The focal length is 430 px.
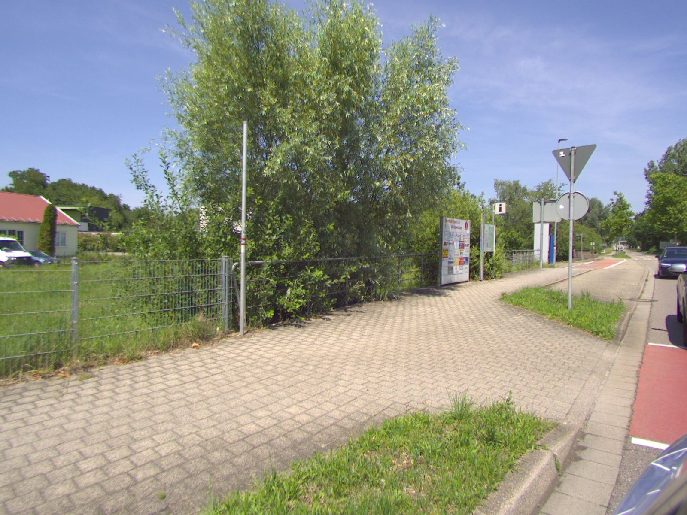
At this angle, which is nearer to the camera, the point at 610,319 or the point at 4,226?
the point at 610,319

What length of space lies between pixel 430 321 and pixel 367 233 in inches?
125

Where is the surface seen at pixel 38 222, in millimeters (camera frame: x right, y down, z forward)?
(-31239, -3398, 42185)

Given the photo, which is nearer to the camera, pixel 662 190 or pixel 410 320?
pixel 410 320

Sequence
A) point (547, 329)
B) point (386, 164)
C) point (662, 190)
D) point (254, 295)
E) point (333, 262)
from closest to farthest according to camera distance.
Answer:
point (254, 295)
point (547, 329)
point (333, 262)
point (386, 164)
point (662, 190)

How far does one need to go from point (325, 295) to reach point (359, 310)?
767 millimetres

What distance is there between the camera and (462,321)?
26.2 ft

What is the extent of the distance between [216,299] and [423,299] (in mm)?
5372

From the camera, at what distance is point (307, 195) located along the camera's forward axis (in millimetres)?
9104

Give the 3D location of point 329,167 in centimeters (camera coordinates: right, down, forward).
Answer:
(-30, -188, 918)

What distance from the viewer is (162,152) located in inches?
252

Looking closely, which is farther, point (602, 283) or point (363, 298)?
point (602, 283)

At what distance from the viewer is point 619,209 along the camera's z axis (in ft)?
254

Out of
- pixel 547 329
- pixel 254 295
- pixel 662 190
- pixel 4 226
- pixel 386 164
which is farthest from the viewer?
pixel 662 190

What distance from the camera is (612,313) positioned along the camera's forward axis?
27.5 ft

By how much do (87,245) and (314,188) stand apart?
56.4m

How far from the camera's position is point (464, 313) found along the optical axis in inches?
345

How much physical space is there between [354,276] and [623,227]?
3265 inches

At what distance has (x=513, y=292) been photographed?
1134 cm

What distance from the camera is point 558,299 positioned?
10.2m

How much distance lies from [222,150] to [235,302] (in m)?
2.50

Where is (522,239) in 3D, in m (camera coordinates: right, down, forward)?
(20.73, -2.03, 50.46)

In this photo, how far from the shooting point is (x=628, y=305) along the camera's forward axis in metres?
10.9
